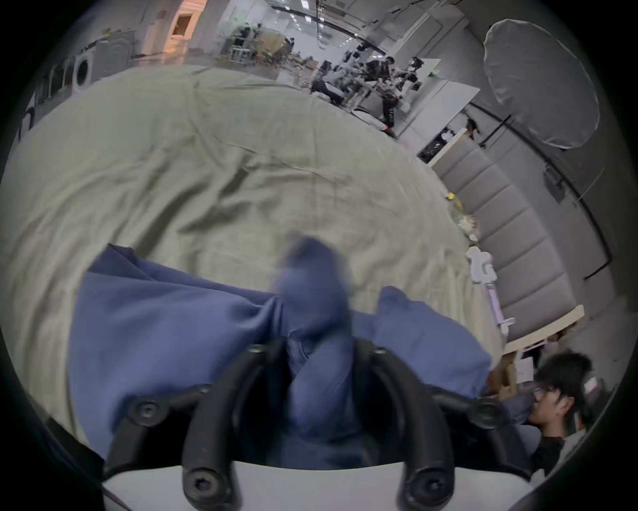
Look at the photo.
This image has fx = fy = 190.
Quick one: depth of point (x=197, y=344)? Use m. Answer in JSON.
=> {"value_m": 0.091}
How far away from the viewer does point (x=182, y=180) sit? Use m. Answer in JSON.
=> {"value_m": 0.152}
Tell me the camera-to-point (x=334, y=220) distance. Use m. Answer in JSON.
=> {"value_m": 0.236}
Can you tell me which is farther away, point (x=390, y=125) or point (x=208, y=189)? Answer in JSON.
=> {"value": "point (x=390, y=125)"}
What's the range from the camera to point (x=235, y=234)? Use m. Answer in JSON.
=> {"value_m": 0.158}
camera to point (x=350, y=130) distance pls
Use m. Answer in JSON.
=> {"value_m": 0.532}
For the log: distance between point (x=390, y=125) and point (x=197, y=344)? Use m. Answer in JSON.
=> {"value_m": 3.089}
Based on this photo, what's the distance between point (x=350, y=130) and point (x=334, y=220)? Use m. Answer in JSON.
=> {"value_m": 0.482}
